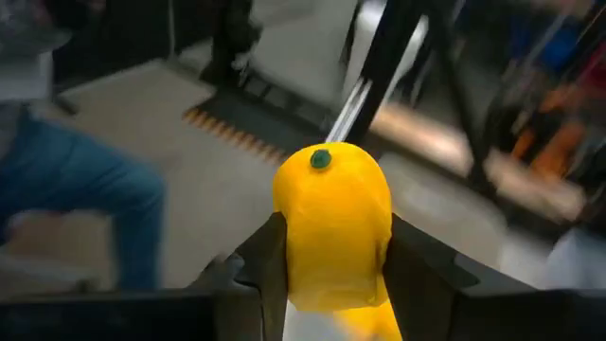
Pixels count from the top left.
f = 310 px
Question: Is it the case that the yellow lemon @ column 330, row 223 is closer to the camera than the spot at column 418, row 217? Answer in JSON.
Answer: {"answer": true}

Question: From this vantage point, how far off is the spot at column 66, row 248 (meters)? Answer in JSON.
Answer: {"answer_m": 1.043}

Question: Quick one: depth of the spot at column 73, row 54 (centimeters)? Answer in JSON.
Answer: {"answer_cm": 157.8}

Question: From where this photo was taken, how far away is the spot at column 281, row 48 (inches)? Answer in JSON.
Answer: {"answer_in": 82.1}

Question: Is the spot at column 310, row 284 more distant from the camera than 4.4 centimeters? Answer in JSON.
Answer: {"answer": true}

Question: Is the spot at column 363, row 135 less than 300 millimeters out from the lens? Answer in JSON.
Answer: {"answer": false}

